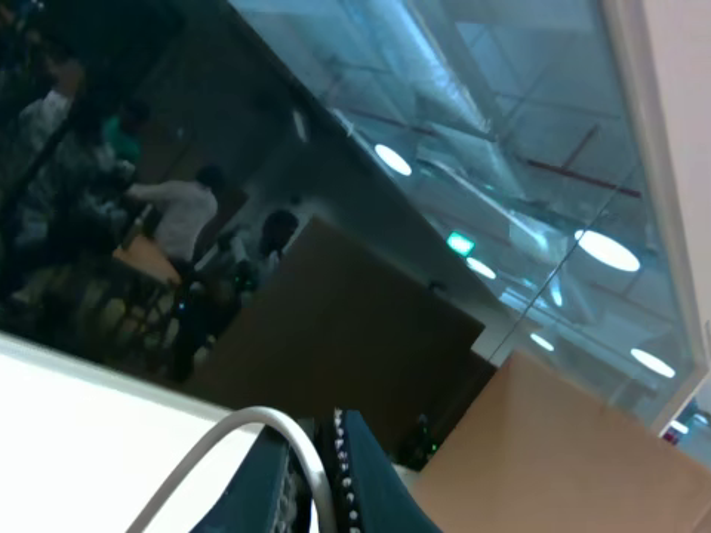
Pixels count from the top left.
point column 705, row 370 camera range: 2.1 meters
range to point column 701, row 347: 2.0 meters
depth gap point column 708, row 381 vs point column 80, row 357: 1.6 meters
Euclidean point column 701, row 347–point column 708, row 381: 0.3 meters
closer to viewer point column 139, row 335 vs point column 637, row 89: Point column 139, row 335
